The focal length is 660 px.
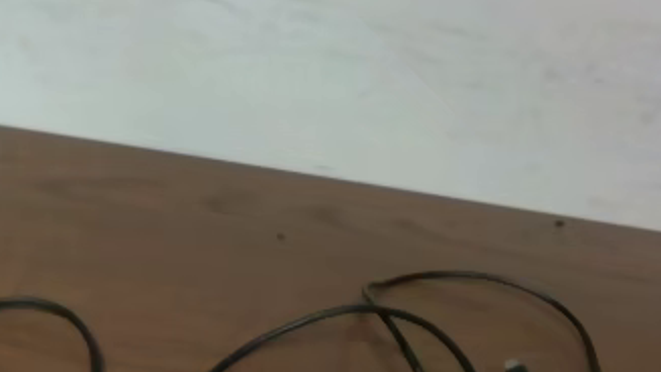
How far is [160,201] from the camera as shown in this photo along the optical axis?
1.677 ft

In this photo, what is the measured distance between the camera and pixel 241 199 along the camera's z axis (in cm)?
54.9

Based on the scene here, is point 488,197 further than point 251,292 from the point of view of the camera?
Yes

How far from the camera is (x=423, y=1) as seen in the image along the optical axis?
0.57 meters

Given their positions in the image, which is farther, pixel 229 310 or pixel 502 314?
pixel 502 314

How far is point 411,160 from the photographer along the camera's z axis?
629 millimetres

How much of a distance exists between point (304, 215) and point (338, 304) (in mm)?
122

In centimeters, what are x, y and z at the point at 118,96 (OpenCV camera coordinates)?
(-18.7, -8.0, 56.8)

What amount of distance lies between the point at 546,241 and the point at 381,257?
182 millimetres

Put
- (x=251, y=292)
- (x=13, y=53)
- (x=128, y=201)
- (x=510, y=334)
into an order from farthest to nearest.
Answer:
1. (x=13, y=53)
2. (x=128, y=201)
3. (x=510, y=334)
4. (x=251, y=292)

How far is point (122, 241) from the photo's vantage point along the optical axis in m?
0.45

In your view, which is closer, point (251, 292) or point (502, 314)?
point (251, 292)

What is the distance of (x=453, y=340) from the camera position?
0.44 meters

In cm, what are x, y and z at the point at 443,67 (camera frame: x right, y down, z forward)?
(9.3, -9.9, 59.5)

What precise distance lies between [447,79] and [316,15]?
12.8 cm

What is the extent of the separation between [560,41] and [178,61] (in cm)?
32.1

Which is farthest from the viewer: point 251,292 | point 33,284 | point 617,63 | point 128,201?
point 617,63

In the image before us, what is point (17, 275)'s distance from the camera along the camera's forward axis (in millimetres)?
380

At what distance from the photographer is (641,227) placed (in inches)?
27.21

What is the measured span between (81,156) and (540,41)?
0.40 metres

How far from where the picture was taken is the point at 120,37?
0.55 m

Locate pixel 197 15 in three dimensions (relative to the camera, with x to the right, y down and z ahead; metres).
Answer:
(-0.111, -0.141, 0.548)

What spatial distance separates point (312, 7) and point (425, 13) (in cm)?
9.3
